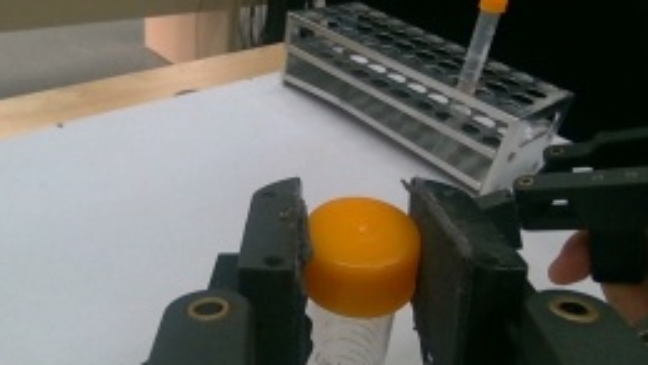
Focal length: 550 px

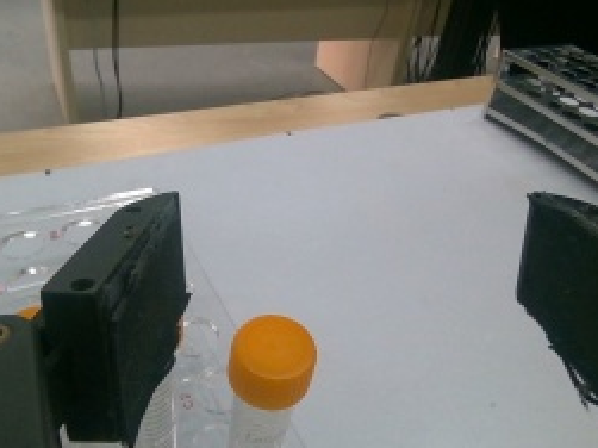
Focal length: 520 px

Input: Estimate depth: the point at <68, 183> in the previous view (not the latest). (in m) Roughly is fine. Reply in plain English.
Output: Along the camera's viewing axis, the point at <68, 183> in the previous view (not the latest) is 0.36 metres out.
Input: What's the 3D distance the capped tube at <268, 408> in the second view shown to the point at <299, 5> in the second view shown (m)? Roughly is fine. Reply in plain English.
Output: The distance from the capped tube at <268, 408> in the second view shown to the point at <299, 5> in the second view shown is 1.63 metres.
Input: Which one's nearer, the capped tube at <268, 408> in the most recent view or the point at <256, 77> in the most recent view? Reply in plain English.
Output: Between the capped tube at <268, 408> in the most recent view and the point at <256, 77> in the most recent view, the one that comes first in depth is the capped tube at <268, 408> in the most recent view.
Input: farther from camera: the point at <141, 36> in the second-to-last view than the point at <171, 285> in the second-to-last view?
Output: yes
